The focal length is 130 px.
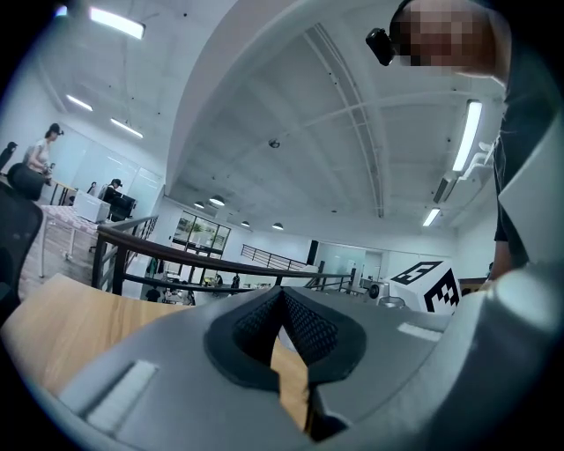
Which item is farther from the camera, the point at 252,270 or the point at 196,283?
the point at 196,283

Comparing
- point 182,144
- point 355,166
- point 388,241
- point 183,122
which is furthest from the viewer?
point 388,241

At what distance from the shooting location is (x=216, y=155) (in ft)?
12.555

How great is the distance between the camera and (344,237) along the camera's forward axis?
202.90 inches

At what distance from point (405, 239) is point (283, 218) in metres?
5.373

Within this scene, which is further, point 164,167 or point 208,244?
point 208,244

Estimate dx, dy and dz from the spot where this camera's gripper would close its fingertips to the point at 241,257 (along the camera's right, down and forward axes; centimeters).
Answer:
(-209.8, 172.7, 641.2)

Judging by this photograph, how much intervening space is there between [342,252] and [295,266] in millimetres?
2337

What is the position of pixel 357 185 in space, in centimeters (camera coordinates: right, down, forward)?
(221.7, -110.6, 354.1)

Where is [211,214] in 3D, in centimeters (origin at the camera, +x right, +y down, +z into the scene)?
(-351.2, -42.3, 623.1)

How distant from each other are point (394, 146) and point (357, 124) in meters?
0.936

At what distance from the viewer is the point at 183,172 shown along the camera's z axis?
5.209m

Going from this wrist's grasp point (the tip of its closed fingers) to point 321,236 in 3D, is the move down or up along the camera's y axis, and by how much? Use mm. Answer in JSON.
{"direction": "down", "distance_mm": 538}

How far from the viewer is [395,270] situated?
403.6 cm

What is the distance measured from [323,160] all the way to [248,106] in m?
2.078

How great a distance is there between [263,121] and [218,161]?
8.373ft

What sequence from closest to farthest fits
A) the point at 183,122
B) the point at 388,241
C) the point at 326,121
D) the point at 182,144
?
the point at 183,122
the point at 182,144
the point at 326,121
the point at 388,241

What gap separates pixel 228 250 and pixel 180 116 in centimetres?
639.7

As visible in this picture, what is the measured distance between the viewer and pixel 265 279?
6.431m

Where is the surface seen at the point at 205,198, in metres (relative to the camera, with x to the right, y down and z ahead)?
(-3.906, -1.248, 6.240)

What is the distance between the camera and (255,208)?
24.397 feet

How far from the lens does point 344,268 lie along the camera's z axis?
5.800 metres

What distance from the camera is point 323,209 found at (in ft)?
19.156

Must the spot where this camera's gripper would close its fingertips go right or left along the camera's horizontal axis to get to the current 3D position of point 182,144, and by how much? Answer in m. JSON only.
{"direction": "left", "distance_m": 1.330}

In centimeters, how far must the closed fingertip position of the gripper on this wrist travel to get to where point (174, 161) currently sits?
288.7

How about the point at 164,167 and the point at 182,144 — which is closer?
the point at 182,144

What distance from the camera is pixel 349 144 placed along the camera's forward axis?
2.338 meters
